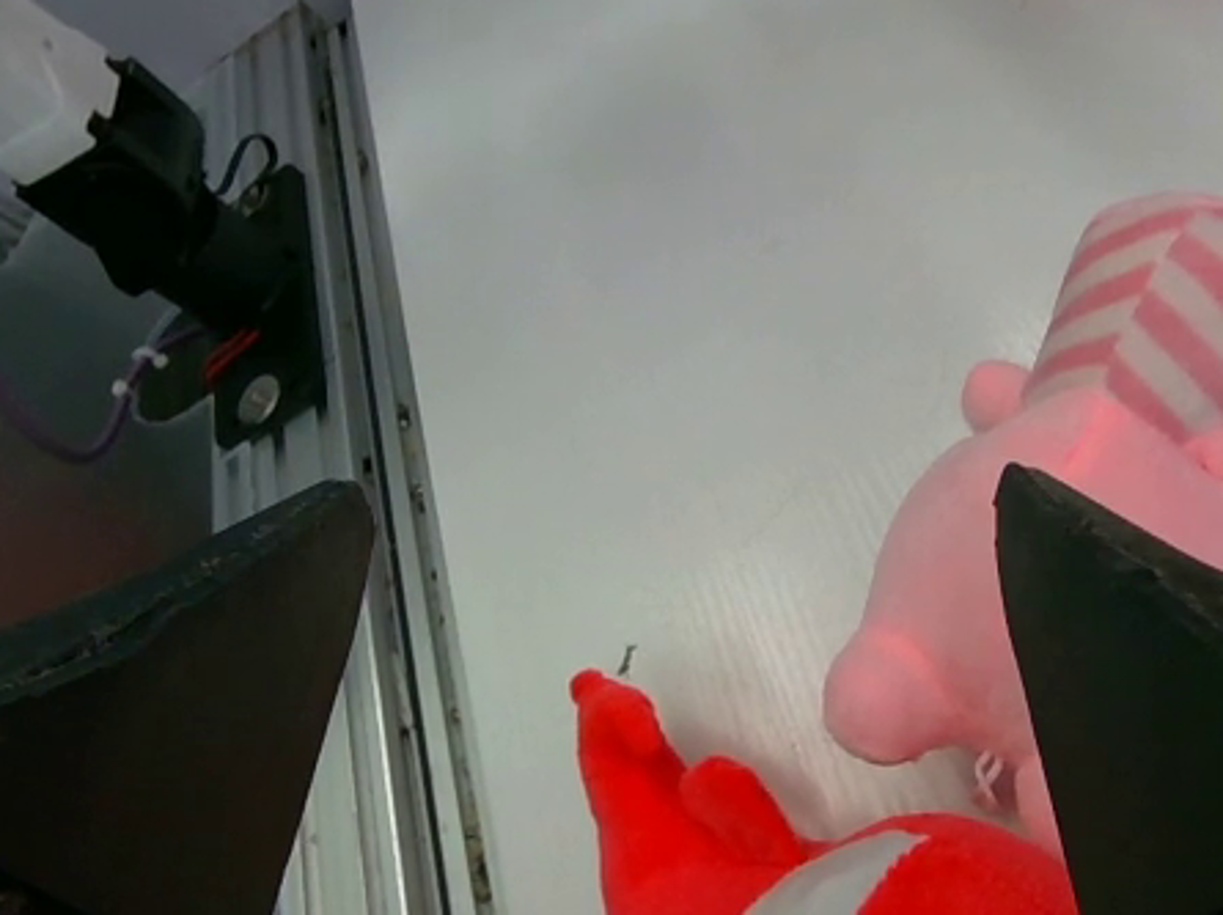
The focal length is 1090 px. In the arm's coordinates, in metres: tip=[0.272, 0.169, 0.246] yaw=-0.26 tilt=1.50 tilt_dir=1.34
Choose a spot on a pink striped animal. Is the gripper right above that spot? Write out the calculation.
Pink striped animal: pixel (1210, 333)
Spot straight below the gripper: (990, 792)
Offset right in the picture ≈ 0.083 m
Offset up in the picture ≈ 0.103 m
Picture right, in the arm's axes = (cos(yaw), sin(yaw)) = (cos(-0.26), sin(-0.26)) = (0.966, -0.257)
Picture up, in the arm's axes = (-sin(yaw), cos(yaw)) = (0.257, 0.966)
Move = offset right × picture right + offset up × picture up = 0.083 × (0.966, -0.257) + 0.103 × (0.257, 0.966) = (0.107, 0.078) m
New position = tip + move = (0.272, 0.169) + (0.107, 0.078) = (0.379, 0.247) m
Length of the move = √(0.107² + 0.078²) = 0.132 m
Lined up (within 0.02 m)? 0.132 ≥ 0.02, so no
